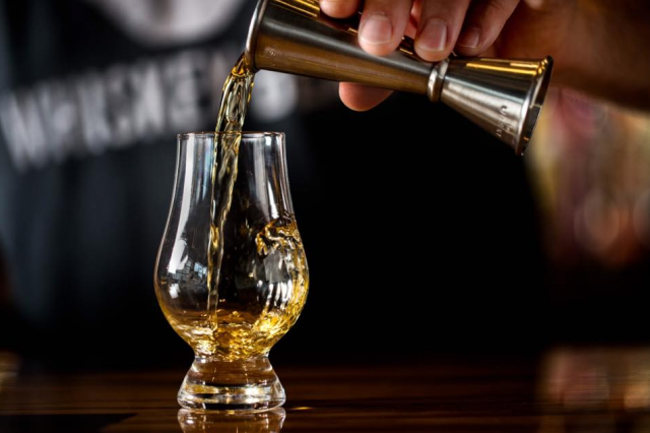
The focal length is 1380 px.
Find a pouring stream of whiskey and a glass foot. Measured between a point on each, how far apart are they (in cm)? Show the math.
Pouring stream of whiskey: at (225, 170), depth ≈ 57.3 cm
Glass foot: at (231, 385), depth ≈ 57.3 cm
Gap in the image plane ≈ 9.0 cm
Depth gap = 57.3 - 57.3 = 0.0 cm
Total distance = √(gap in the image plane² + depth gap²) = √(9.0² + 0.0²) = 9.0 cm
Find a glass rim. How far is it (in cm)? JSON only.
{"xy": [230, 133], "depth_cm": 57.0}
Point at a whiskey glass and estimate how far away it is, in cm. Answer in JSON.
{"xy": [240, 274], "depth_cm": 56.1}
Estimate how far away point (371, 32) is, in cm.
55.9
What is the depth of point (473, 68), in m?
0.57
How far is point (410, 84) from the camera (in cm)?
57.9
